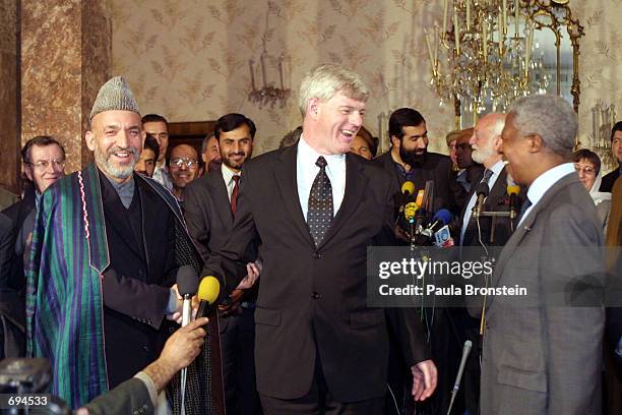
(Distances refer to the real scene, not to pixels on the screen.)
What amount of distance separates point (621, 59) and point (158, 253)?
6012mm

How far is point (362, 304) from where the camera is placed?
3170 mm

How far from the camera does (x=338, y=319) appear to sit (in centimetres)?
312

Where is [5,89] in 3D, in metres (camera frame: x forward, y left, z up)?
(5.78, 2.00, 0.78)

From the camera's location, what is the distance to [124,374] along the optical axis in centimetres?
320

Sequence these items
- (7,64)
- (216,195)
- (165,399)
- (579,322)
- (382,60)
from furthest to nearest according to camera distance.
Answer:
(382,60)
(7,64)
(216,195)
(165,399)
(579,322)

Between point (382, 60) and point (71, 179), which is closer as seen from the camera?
point (71, 179)

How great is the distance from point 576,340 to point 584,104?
230 inches

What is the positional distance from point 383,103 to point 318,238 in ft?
18.2

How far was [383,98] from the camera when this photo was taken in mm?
8547

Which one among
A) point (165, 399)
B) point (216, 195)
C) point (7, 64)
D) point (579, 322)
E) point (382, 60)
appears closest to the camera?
point (579, 322)

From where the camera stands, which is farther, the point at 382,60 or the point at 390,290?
the point at 382,60

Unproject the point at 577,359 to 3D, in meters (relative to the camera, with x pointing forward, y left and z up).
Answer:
(2.71, -0.82, -0.47)

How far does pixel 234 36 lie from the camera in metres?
9.04

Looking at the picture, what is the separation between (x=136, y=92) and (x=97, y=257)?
21.3 feet

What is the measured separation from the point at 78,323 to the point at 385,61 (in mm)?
5996

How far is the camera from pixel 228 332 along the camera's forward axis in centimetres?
470

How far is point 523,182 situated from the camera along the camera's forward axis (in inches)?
121

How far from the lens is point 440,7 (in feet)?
27.4

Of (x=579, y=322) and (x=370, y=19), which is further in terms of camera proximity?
(x=370, y=19)

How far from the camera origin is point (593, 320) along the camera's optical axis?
274 cm

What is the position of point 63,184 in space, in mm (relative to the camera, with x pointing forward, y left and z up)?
(3277, 919, 85)

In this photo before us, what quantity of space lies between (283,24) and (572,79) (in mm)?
2873
